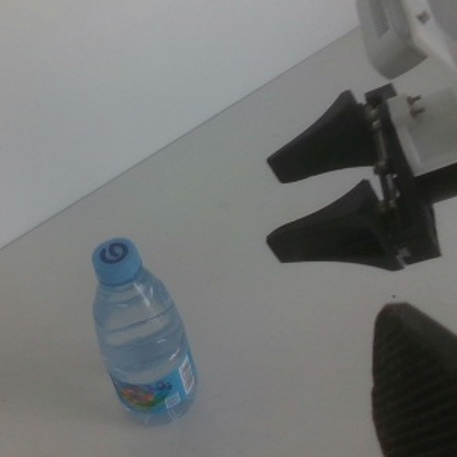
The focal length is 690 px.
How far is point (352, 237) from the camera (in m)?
0.366
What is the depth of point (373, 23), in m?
0.348
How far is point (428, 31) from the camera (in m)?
0.335
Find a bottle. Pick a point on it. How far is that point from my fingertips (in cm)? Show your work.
Where the fingertips would meet: pixel (192, 353), depth ≈ 11.9 cm
Bottle: pixel (144, 347), depth ≈ 47.9 cm
Forward = object depth - fingertip depth = 47.9 - 11.9 = 36.0 cm
Right of the fingertips ≈ -2.2 cm
Down from the fingertips ≈ 8.2 cm
Total distance = √(forward² + right² + down²) = √(36.0² + (-2.2)² + 8.2²) = 37.0 cm
